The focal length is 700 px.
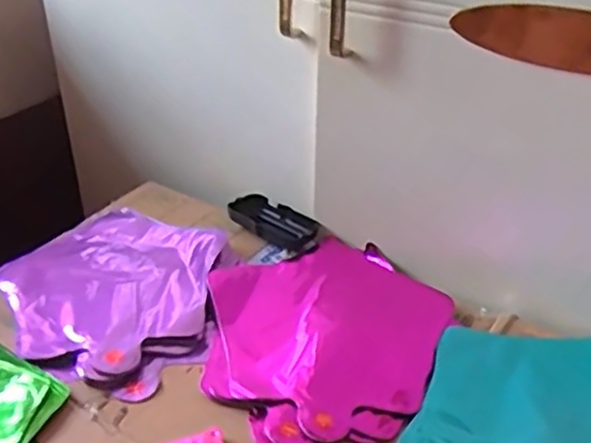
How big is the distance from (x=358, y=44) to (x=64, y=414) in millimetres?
431

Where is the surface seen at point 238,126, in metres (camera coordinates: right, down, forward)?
(-0.102, -0.170, 1.241)

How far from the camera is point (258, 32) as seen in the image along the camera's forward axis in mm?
1128

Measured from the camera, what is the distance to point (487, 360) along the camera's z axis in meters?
0.642

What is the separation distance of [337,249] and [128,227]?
0.828 ft

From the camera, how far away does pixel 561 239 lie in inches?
27.28

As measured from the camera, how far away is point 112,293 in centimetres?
71.7

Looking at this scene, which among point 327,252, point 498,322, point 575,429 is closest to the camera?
point 575,429

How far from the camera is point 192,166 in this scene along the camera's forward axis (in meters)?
1.270

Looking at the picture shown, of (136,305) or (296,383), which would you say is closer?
(296,383)

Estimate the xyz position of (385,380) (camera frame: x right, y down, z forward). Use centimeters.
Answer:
(7.9, 14.0, 61.6)

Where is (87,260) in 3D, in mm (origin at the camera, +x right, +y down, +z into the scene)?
(-230, 43, 765)

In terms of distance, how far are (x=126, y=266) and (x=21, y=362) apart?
163 millimetres

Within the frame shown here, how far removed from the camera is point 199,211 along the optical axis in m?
0.885

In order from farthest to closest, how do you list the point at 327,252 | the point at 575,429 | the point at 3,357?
the point at 327,252 → the point at 3,357 → the point at 575,429

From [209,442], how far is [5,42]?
948mm

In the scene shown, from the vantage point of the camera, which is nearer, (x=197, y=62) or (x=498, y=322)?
(x=498, y=322)

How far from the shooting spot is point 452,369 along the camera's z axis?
63.3 centimetres

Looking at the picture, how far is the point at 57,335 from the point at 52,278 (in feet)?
0.306

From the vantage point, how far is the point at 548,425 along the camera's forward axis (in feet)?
1.896

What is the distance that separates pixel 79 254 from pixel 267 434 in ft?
1.086

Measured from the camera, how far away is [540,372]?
24.76 inches

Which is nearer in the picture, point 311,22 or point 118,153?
point 311,22
